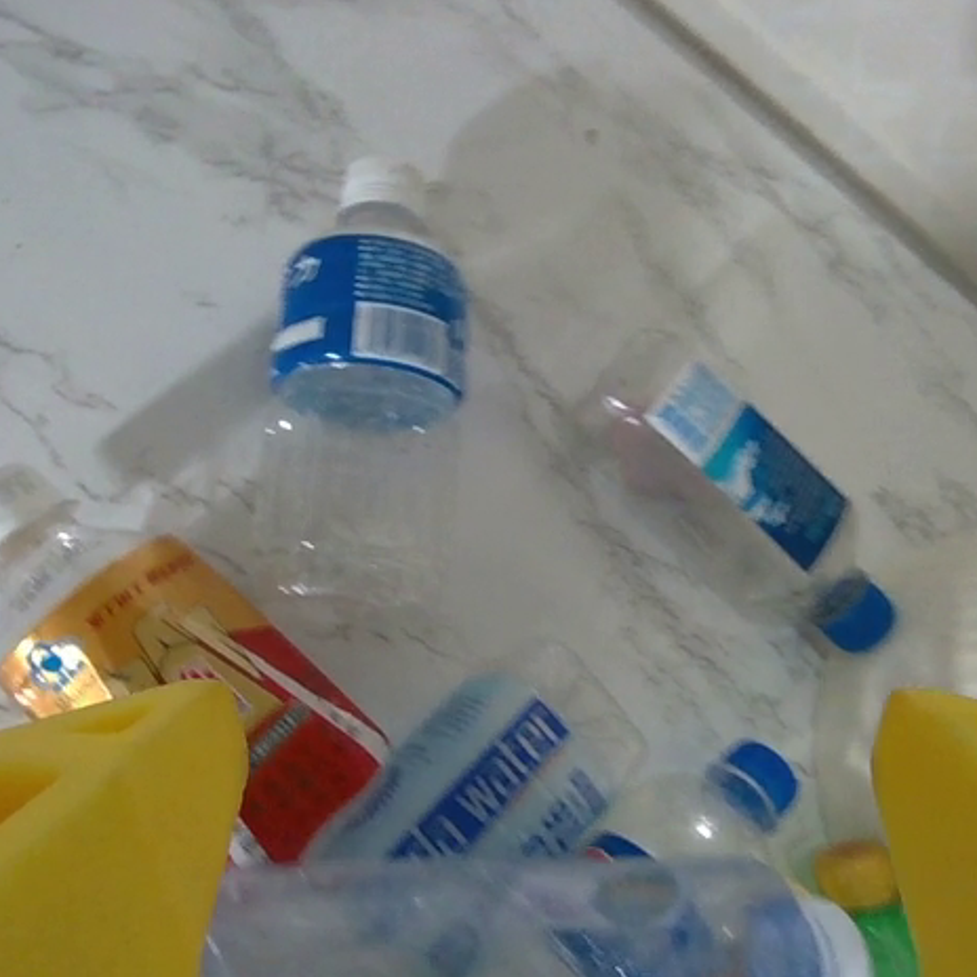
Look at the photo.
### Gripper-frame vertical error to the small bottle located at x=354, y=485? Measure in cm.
Down: 8.0 cm.

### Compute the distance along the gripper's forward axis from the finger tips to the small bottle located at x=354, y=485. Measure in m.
0.190 m.

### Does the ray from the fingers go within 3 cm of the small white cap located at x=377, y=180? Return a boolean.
False

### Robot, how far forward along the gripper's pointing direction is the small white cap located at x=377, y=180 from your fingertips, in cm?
23.2 cm.

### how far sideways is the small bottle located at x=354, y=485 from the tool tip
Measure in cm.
Left: 7.6 cm.

